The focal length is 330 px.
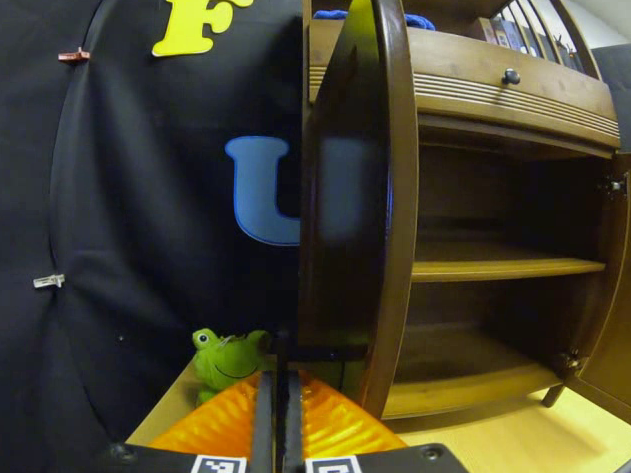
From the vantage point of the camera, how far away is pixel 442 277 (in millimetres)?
411

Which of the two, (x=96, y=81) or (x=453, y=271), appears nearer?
(x=453, y=271)

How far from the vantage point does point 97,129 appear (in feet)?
2.264

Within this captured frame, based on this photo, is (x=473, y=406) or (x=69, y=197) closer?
(x=473, y=406)

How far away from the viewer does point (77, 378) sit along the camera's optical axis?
69.4 centimetres

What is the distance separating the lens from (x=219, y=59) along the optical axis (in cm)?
73.4

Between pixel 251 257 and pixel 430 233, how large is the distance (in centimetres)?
46.8

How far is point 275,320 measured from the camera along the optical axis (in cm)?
88.3

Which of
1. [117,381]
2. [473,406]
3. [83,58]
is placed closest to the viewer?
[473,406]

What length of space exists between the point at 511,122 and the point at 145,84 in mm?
881

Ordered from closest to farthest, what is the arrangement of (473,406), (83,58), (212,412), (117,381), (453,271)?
1. (212,412)
2. (453,271)
3. (473,406)
4. (83,58)
5. (117,381)

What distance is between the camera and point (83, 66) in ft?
2.026

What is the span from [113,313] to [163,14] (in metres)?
1.067

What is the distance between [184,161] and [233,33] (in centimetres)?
46.2

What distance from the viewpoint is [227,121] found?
76.8cm

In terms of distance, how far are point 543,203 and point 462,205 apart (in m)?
0.221

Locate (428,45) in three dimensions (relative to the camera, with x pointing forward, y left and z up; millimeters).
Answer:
(354, -168, 299)

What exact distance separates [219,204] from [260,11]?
69.2cm

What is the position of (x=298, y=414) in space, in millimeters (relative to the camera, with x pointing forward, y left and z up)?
(91, 4, -67)

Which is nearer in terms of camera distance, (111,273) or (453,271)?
(453,271)

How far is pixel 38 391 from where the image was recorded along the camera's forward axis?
516 mm

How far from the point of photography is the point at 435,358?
0.673 meters

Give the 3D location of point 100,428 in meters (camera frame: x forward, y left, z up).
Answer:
(0.732, 0.718, -0.788)
